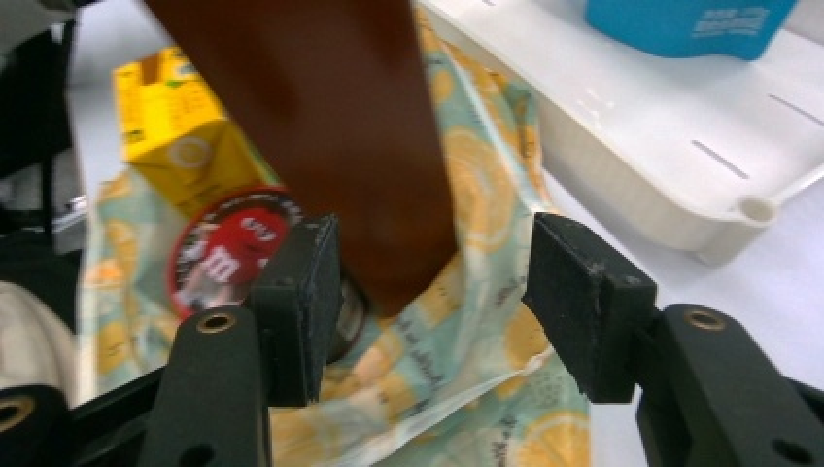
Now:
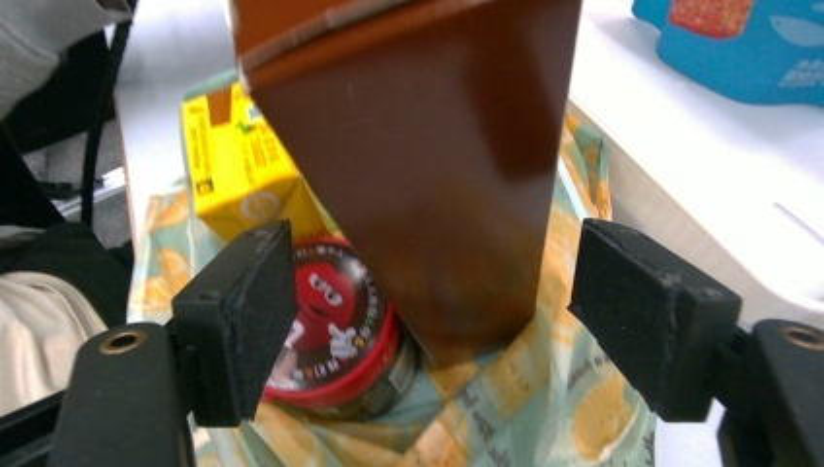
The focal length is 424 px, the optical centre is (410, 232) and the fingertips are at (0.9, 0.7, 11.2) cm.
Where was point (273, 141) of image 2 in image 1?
[200, 92]
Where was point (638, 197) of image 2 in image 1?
[566, 143]
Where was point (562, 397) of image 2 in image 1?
[491, 313]
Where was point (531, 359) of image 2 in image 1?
[459, 281]
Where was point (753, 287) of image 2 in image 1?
[669, 208]
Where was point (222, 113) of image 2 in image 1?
[151, 74]
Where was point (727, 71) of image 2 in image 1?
[647, 29]
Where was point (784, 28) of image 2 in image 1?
out of view
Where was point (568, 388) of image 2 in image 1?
[496, 305]
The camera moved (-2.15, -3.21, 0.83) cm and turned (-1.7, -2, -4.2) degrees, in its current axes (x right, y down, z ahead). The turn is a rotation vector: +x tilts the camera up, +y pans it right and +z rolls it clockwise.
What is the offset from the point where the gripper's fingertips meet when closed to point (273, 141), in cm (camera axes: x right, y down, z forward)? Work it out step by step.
Match in image 1: (200, 92)
Lens distortion: small
Corrected for the turn = (200, 92) rotated by (1.7, 2, 4.2) degrees = (227, 66)
Shift in y = 66 − 141 = -75 px
Pixels from centre = 66 − 232 = -166 px
Depth = (focal length × move down − pixels from centre × move ahead) / shift = (424 × (-3.21) − (-166) × 0.83) / (-75) = (-1361.04 − (-137.78)) / (-75) = -1223.26 / (-75) = 16.3 cm
Right of the camera = (x − centre x) × depth / focal length = (273 − 410) × 16.3 / 424 = -5.3 cm
Down from the camera = (y − centre y) × depth / focal length = (141 − 232) × 16.3 / 424 = -3.5 cm
From the fingertips = (right, down, depth) − fingertips = (-5.3, -3.5, 16.3) − (0.9, 0.7, 11.2) = (-6.2, -4.2, 5.1) cm
If I closed now, would that point be between the fingertips? no
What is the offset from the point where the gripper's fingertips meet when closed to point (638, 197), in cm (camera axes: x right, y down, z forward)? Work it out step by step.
Match in image 1: (566, 143)
Lens distortion: small
Corrected for the turn = (566, 143) rotated by (1.7, 2, 4.2) degrees = (591, 141)
Shift in y = 141 − 197 = -56 px
Pixels from centre = 141 − 232 = -91 px
Depth = (focal length × move down − pixels from centre × move ahead) / shift = (424 × (-3.21) − (-91) × 0.83) / (-56) = (-1361.04 − (-75.53)) / (-56) = -1285.51 / (-56) = 23.0 cm
Right of the camera = (x − centre x) × depth / focal length = (638 − 410) × 23.0 / 424 = 12.4 cm
Down from the camera = (y − centre y) × depth / focal length = (197 − 232) × 23.0 / 424 = -1.9 cm
From the fingertips = (right, down, depth) − fingertips = (12.4, -1.9, 23.0) − (0.9, 0.7, 11.2) = (11.5, -2.6, 11.8) cm
If I closed now, would that point be between the fingertips? no
